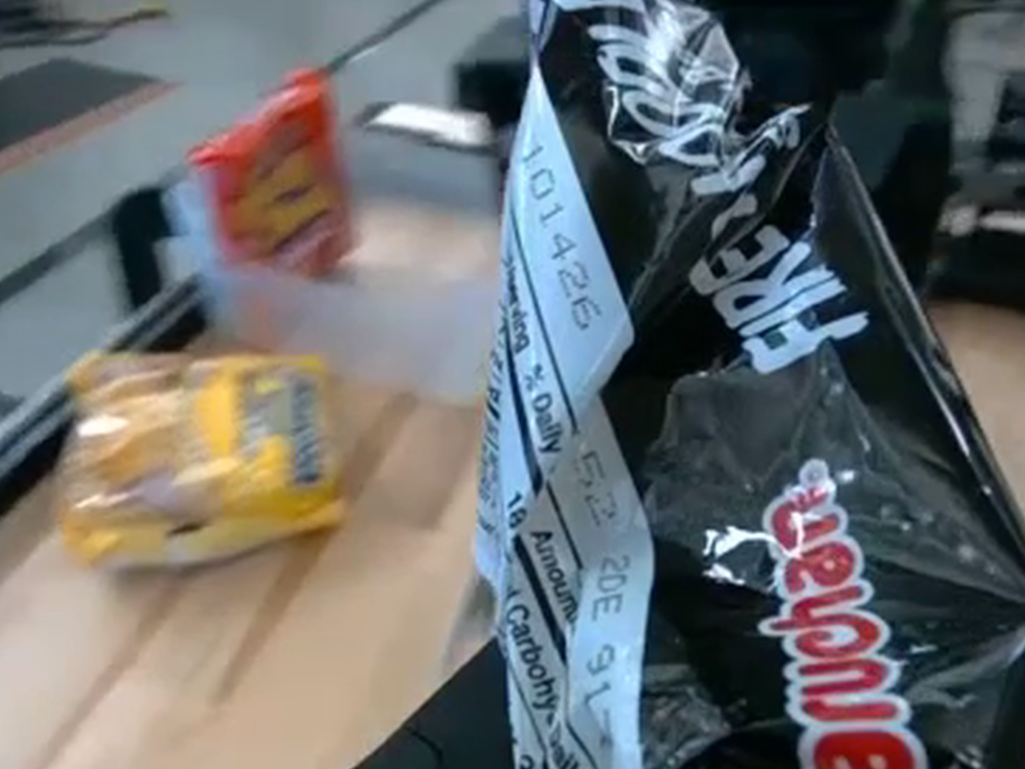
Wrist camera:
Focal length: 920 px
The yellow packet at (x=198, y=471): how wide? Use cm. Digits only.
11.1

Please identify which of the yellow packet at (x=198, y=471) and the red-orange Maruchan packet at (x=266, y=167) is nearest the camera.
yellow packet

